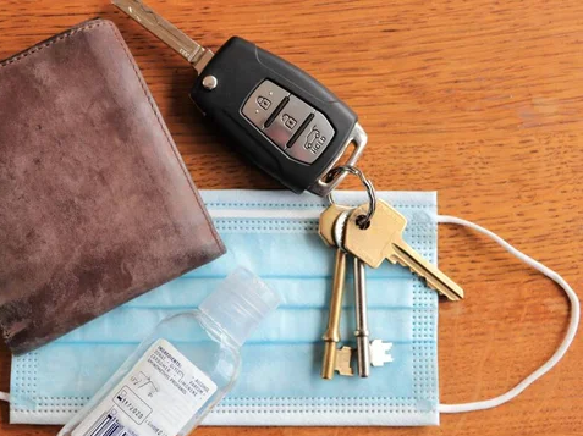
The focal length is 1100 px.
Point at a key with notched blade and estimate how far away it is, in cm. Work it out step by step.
Location: (394, 247)
Edge pixels: (350, 216), (462, 297)
Apparent span = sqrt((462 - 350)**2 + (297 - 216)**2) = 138 px
Physical span ~ 5.6 cm
Depth = focal length * physical span / apparent span = 1100 * 5.6 / 138 = 44.6 cm
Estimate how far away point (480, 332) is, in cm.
44.7
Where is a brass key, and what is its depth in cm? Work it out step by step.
Location: (333, 327)
Edge pixels: (333, 376), (335, 204)
Apparent span = sqrt((335 - 333)**2 + (376 - 204)**2) = 172 px
Physical span ~ 6.9 cm
Depth = focal length * physical span / apparent span = 1100 * 6.9 / 172 = 44.1 cm
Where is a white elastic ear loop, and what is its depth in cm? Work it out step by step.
Location: (564, 342)
Edge pixels: (515, 396), (520, 252)
Apparent span = sqrt((520 - 515)**2 + (396 - 252)**2) = 144 px
Physical span ~ 5.8 cm
Depth = focal length * physical span / apparent span = 1100 * 5.8 / 144 = 44.3 cm
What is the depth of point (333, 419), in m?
0.44
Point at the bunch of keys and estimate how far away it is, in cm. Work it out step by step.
Location: (372, 250)
Edge pixels: (359, 375), (372, 185)
Apparent span = sqrt((372 - 359)**2 + (375 - 185)**2) = 190 px
Physical span ~ 7.7 cm
Depth = focal length * physical span / apparent span = 1100 * 7.7 / 190 = 44.6 cm
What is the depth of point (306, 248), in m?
0.45
